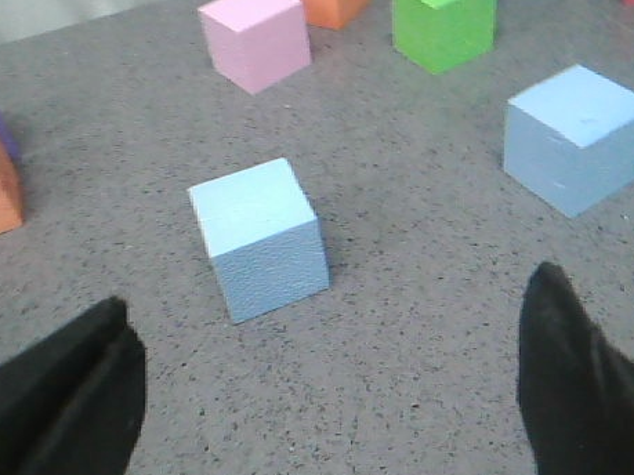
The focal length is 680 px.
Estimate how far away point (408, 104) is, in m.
0.52
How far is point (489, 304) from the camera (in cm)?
37.7
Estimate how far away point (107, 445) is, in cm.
9.5
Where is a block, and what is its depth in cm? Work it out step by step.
Position in the image: (579, 130)
Opposite edges: (542, 198), (604, 79)
Apparent size = √((604 − 542)² + (198 − 79)²) = 134 px
Real size ≈ 8.0 cm
Distance from the camera = focal length × real size / apparent size = 680 × 8.0 / 134 = 40.6 cm
